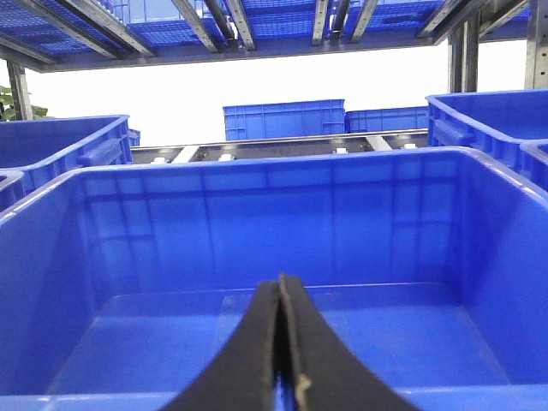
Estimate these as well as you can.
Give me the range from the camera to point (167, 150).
45.1 inches
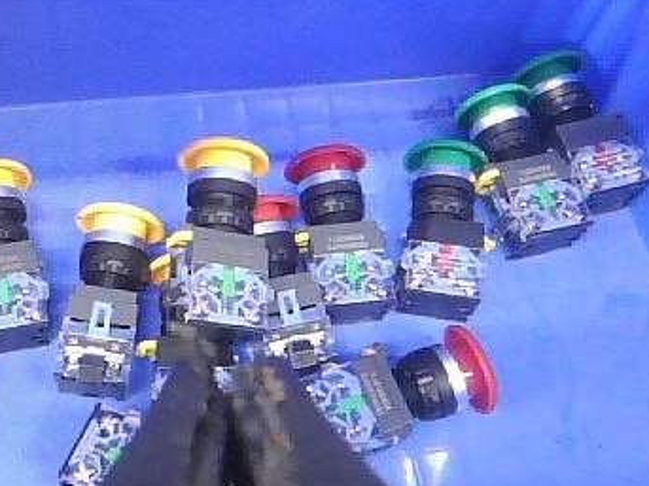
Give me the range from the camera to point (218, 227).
14.4 inches
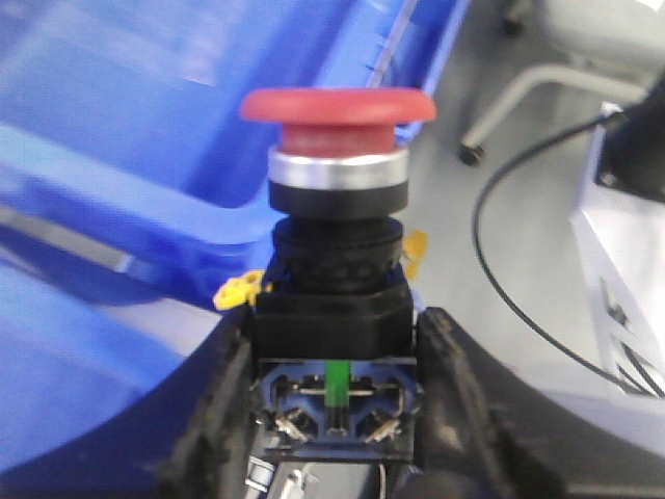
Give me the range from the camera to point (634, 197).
17.2 inches
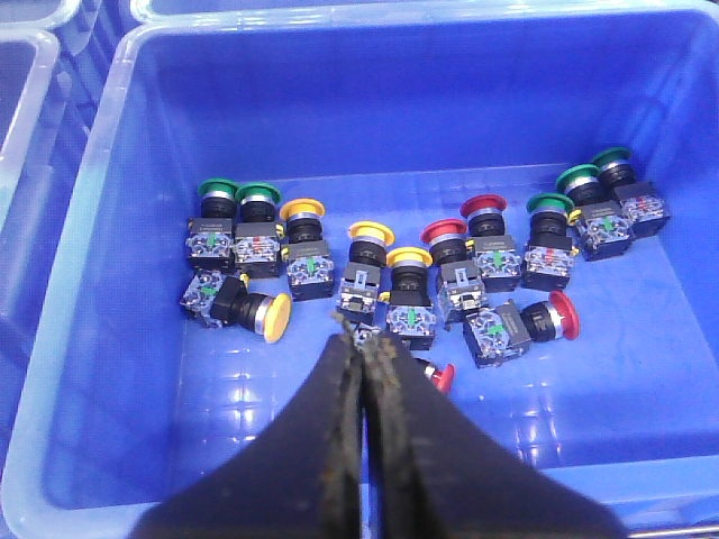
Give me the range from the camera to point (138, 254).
13.6 inches
